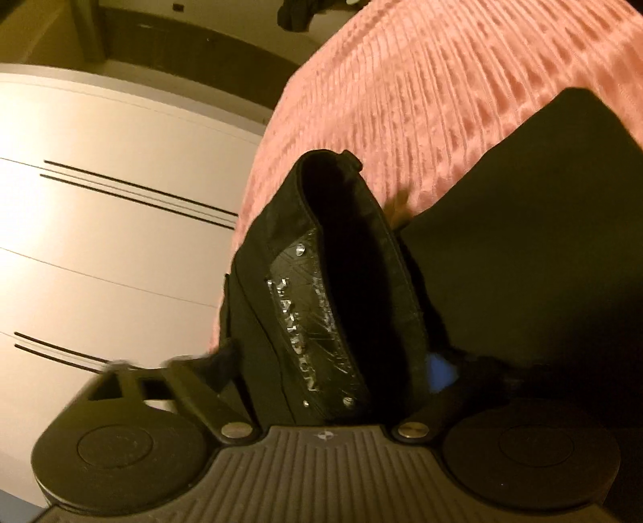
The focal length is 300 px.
camera depth of pixel [218, 217]: 1.28 metres
pixel [564, 359] camera range: 0.07 metres
pixel [202, 79] camera depth: 2.31 metres
further back: pixel [139, 233] or pixel [236, 21]: pixel [236, 21]
pixel [170, 210] → pixel [218, 217] length: 0.23 metres
depth of pixel [170, 210]: 1.17 metres
